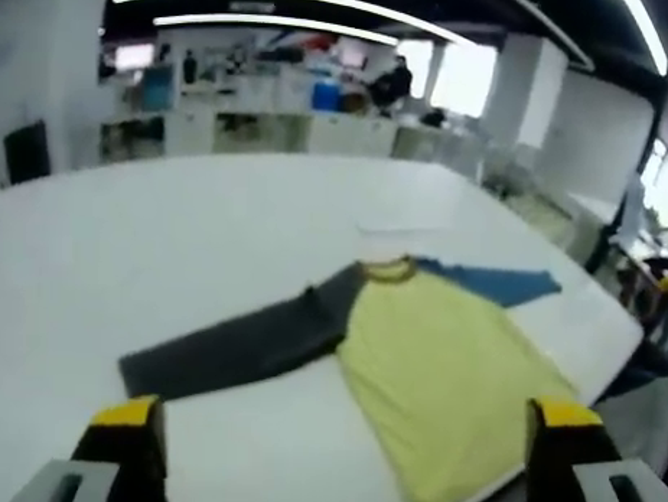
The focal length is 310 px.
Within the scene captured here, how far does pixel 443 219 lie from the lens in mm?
850

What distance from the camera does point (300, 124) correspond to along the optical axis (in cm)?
261.3

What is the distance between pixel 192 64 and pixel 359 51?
3287 millimetres

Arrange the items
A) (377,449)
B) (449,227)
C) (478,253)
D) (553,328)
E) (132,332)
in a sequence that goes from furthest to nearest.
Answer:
(449,227)
(478,253)
(553,328)
(132,332)
(377,449)

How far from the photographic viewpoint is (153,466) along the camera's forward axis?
6.0 cm

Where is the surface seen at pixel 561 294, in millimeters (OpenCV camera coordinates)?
(586, 102, 625)

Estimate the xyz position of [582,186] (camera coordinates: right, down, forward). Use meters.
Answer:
(3.871, -1.105, 3.583)

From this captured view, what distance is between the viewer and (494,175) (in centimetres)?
320.6

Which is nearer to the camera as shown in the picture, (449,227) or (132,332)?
(132,332)

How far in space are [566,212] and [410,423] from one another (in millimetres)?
5191

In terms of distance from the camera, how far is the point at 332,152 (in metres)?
2.543

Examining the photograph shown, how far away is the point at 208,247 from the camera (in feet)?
1.849

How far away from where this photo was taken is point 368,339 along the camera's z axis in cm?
42.8

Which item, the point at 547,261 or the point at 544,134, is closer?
the point at 547,261

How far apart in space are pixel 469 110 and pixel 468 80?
0.618 meters

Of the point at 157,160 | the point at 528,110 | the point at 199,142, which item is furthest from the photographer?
the point at 528,110

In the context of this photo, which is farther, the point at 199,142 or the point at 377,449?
the point at 199,142

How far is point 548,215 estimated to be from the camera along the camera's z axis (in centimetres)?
359.5

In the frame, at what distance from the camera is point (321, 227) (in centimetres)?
69.4

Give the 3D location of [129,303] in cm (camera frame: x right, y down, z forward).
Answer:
(-32.7, 7.7, 40.4)

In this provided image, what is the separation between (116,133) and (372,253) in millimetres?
3863

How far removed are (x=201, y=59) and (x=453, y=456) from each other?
6.781 m

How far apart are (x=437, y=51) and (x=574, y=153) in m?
3.313
